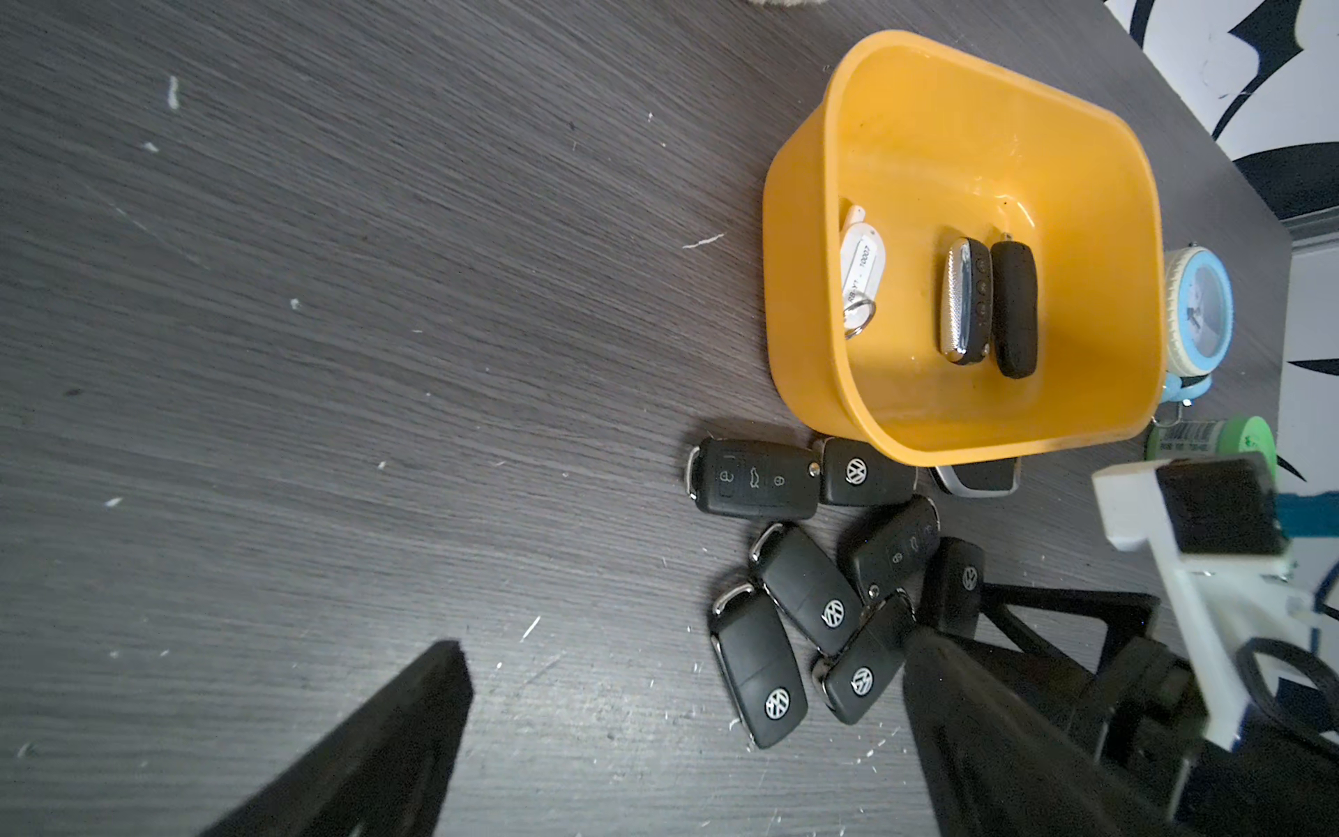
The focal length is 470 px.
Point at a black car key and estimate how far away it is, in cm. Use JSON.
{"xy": [750, 643], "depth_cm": 21.1}
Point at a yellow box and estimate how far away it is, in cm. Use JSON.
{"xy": [941, 141], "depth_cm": 26.0}
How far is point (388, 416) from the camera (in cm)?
17.1
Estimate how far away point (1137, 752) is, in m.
0.157
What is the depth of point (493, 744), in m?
0.180
